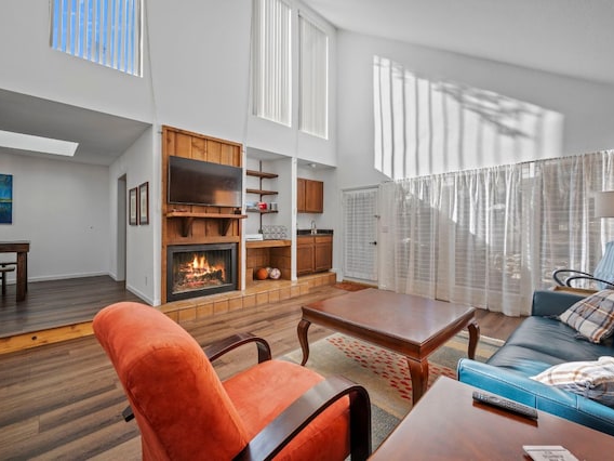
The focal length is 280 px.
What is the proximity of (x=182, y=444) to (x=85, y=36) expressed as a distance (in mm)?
4237

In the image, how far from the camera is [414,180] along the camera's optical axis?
4.86m

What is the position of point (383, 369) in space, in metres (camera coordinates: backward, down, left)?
(-2.39, 1.21, -0.66)

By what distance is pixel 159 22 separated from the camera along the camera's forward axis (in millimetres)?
3602

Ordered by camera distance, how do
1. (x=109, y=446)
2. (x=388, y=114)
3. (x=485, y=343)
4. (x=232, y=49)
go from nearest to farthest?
(x=109, y=446), (x=485, y=343), (x=232, y=49), (x=388, y=114)

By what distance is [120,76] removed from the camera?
3.34 metres

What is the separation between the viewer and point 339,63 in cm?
619

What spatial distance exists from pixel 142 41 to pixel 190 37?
26.2 inches

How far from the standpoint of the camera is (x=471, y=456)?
2.34 ft

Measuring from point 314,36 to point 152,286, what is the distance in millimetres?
5757

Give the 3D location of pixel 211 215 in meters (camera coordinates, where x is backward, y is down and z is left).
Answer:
(-3.94, -0.20, 1.36)

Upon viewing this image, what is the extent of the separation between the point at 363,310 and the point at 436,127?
12.2ft

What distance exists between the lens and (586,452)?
0.72m

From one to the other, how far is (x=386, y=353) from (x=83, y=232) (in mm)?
6286

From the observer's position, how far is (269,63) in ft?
16.7

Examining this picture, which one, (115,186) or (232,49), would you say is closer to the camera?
(232,49)

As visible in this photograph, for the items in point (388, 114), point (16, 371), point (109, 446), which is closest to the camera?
point (109, 446)

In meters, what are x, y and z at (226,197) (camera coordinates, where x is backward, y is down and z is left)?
(-4.28, -0.51, 1.24)

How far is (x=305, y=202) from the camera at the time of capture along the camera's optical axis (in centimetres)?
594

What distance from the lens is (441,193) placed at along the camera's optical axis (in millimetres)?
4512

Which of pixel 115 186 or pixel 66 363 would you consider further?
pixel 115 186

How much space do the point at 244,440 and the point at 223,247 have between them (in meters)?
3.68
